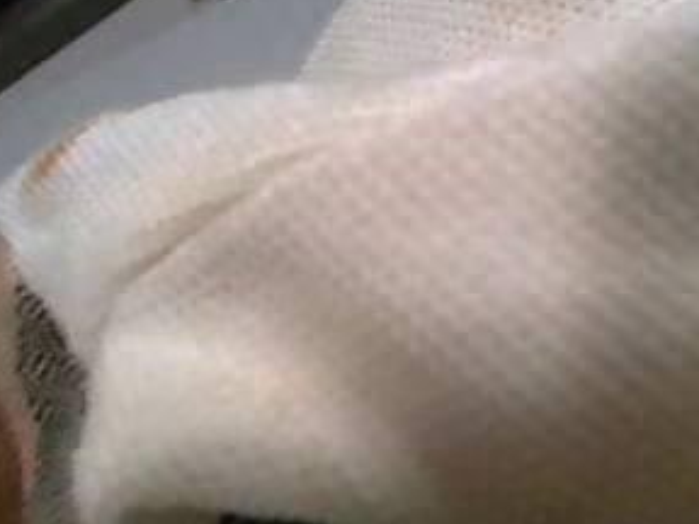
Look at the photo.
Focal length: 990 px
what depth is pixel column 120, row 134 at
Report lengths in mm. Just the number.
65

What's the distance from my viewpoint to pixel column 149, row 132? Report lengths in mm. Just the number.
64

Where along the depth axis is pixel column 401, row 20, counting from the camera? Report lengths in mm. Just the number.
67

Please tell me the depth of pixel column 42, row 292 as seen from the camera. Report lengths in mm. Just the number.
68

